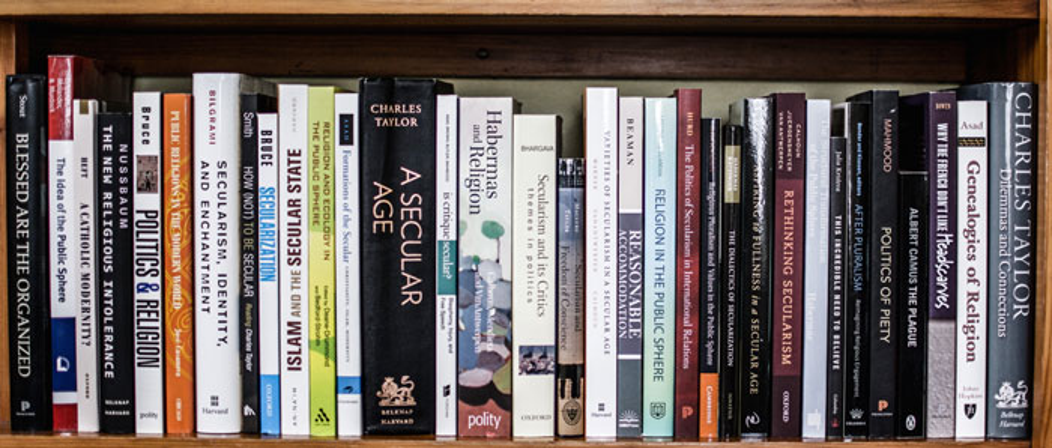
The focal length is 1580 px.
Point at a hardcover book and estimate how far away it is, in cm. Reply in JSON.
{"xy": [486, 269], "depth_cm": 105.6}
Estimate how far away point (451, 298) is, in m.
1.057
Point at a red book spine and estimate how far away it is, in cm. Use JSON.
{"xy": [689, 257], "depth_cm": 105.7}
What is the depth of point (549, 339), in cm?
106.0
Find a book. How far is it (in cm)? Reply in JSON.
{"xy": [1009, 254], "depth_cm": 105.2}
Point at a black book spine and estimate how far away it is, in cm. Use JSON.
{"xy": [397, 253], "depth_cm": 105.3}
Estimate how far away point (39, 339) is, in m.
1.059
